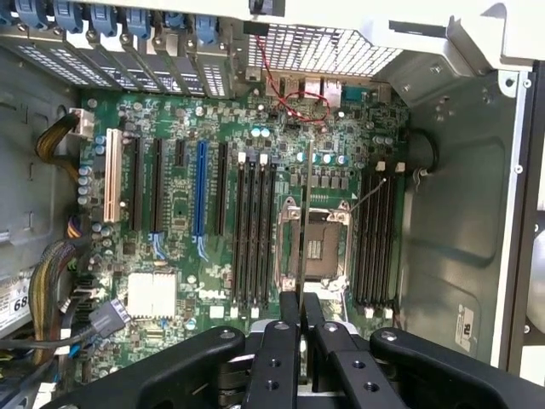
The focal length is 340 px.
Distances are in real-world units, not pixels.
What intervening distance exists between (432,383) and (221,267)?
0.268 metres

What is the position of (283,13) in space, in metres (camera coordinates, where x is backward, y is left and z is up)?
(-0.180, -0.007, 0.106)

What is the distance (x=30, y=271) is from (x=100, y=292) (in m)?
0.074

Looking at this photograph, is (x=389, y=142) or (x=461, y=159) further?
(x=389, y=142)

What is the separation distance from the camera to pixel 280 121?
335 mm

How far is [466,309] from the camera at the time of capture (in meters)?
0.251

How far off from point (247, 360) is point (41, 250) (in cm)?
26.3

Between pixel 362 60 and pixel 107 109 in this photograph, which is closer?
pixel 362 60

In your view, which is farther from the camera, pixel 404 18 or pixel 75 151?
pixel 75 151

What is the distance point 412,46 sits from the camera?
0.667ft

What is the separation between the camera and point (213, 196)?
0.335 metres

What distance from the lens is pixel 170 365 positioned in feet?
0.281

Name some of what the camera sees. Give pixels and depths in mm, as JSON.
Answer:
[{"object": "processor socket", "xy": [325, 247], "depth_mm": 349}]

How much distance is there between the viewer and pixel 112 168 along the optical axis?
0.313 m

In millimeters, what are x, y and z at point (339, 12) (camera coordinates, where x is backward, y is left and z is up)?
(-182, -37, 107)

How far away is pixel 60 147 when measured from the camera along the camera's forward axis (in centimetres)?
29.3

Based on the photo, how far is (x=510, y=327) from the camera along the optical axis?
210 millimetres
